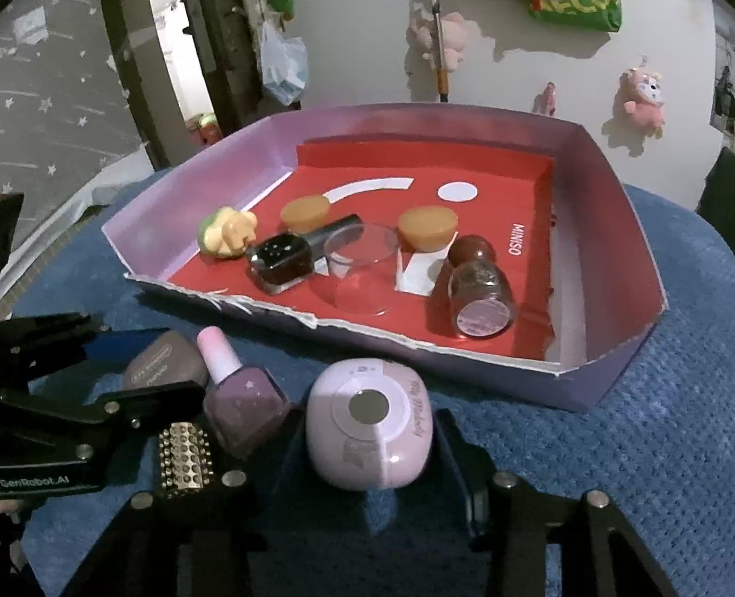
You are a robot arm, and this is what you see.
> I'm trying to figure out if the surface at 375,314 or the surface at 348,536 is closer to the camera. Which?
the surface at 348,536
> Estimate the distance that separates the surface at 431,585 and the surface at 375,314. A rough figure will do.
129 mm
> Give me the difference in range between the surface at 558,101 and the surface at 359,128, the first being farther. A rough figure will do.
589 mm
